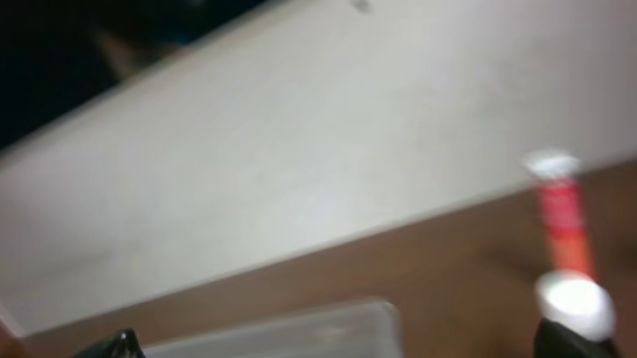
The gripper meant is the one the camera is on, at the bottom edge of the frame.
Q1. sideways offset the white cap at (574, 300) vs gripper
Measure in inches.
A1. 5.3 inches right

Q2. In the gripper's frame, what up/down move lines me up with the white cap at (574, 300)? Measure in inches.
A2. 2.2 inches down

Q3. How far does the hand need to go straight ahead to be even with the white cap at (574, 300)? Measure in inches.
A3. 3.6 inches

